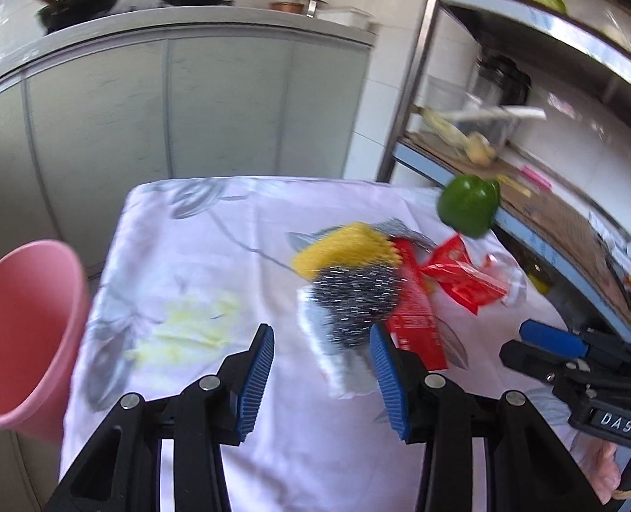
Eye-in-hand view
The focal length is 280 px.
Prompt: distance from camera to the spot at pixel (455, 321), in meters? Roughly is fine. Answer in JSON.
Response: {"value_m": 0.25}

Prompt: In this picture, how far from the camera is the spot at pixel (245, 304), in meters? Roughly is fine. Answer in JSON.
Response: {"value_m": 0.22}

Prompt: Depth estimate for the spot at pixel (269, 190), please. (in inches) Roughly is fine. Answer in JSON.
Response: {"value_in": 14}

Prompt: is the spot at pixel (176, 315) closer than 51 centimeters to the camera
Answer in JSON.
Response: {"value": true}

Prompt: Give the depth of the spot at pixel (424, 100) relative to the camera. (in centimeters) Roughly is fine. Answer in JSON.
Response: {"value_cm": 51}

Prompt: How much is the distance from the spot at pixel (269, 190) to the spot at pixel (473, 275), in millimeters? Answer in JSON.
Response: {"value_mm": 255}

